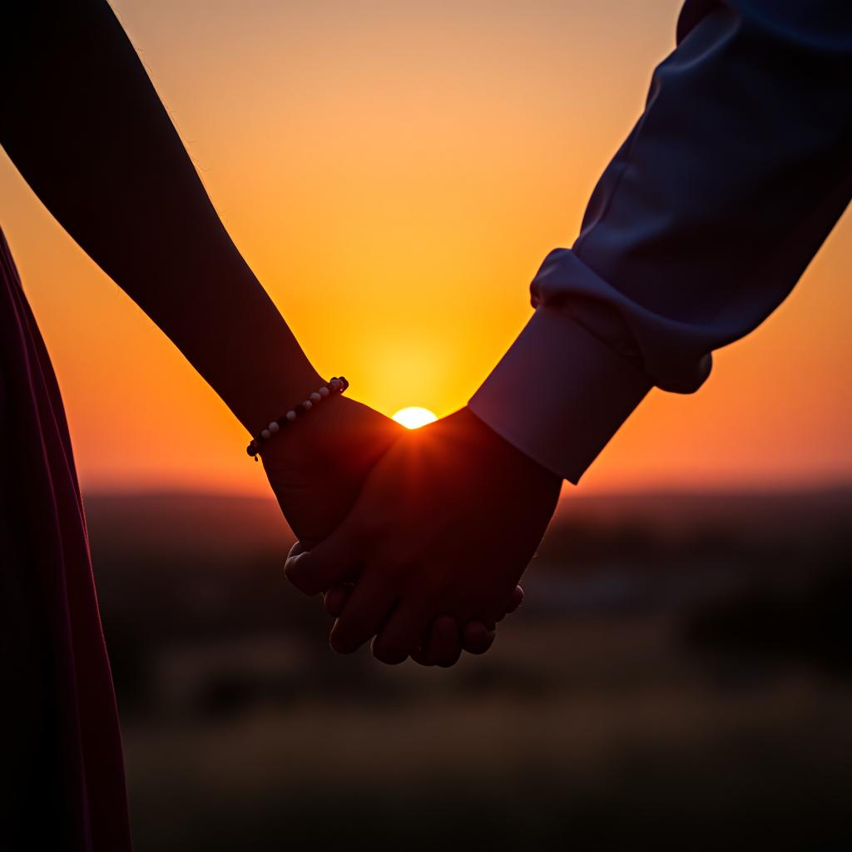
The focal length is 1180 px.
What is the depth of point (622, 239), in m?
0.611
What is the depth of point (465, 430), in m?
0.658
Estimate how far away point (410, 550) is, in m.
0.663
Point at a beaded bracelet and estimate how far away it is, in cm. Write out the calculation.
Position in the image: (296, 413)
Endpoints: (245, 451), (344, 378)
Size in the image = sqrt((344 - 245)^2 + (451 - 378)^2) = 123 px
True size ≈ 6.8 cm
Distance from the camera = focal length * true size / size in the image = 1180 * 6.8 / 123 = 65.2 cm
